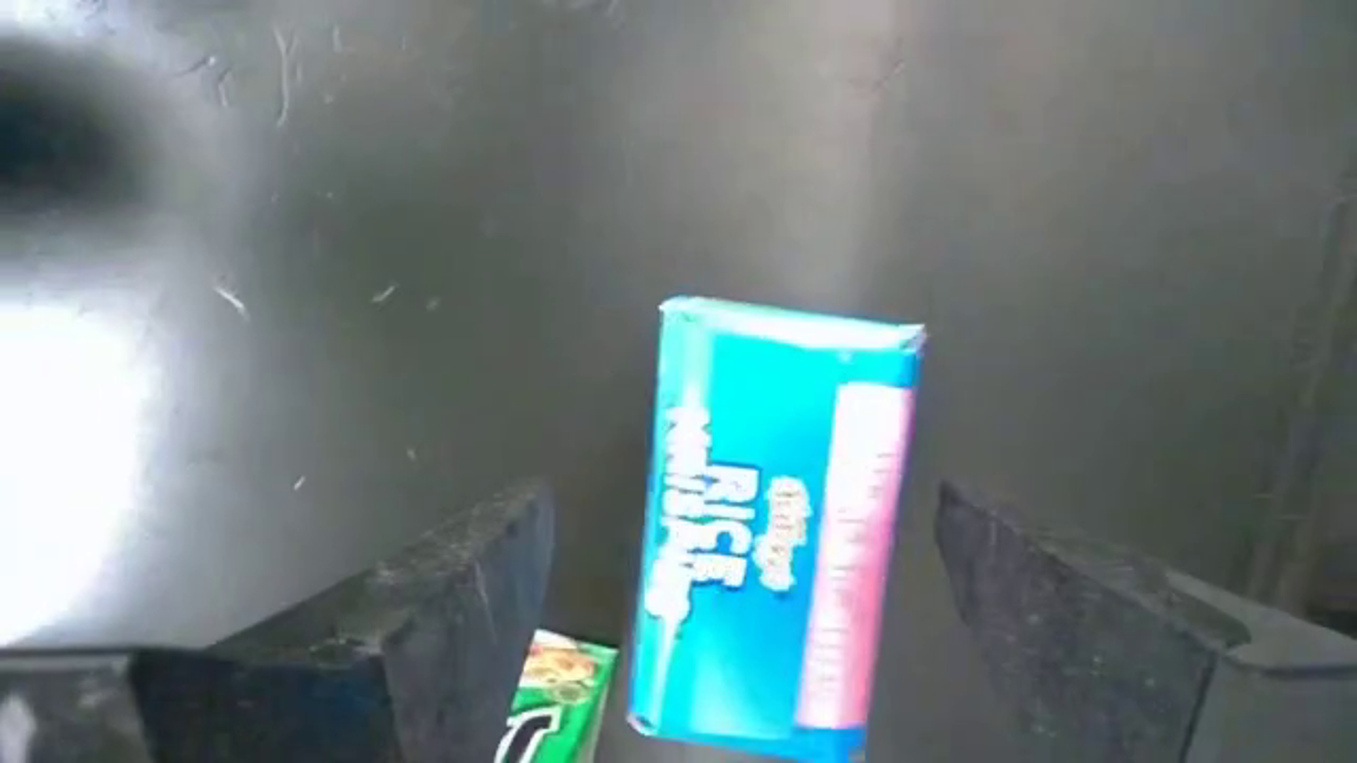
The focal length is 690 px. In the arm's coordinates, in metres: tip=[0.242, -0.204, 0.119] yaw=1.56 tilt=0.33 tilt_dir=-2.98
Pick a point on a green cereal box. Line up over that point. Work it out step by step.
Green cereal box: at (567, 668)
Going straight down, the gripper lands at: (737, 434)
Offset right in the picture ≈ -0.059 m
Offset up in the picture ≈ -0.082 m
Picture right, in the arm's axes = (cos(yaw), sin(yaw)) = (cos(1.56), sin(1.56)) = (0.011, 1.000)
Picture up, in the arm's axes = (-sin(yaw), cos(yaw)) = (-1.000, 0.011)
Move = offset right × picture right + offset up × picture up = -0.059 × (0.011, 1.000) + (-0.082) × (-1.000, 0.011) = (0.081, -0.060) m
New position = tip + move = (0.242, -0.204) + (0.081, -0.060) = (0.323, -0.264) m
Distance to move = √(0.081² + (-0.060)²) = 0.101 m
Already lined up (within 0.02 m)? 0.101 ≥ 0.02, so no
